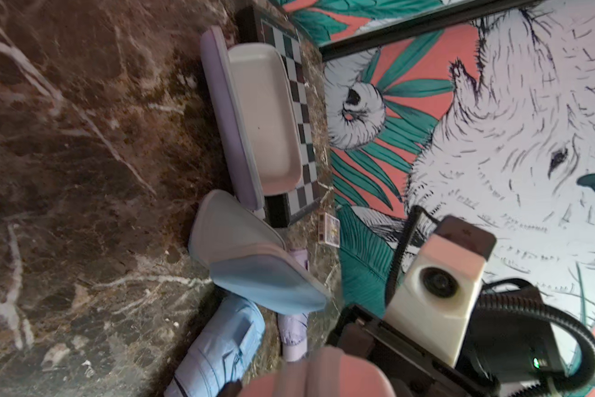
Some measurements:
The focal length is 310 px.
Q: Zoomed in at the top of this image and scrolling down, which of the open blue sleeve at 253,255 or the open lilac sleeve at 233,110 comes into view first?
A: the open lilac sleeve
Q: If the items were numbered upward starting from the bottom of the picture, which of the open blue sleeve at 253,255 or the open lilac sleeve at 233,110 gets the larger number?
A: the open lilac sleeve
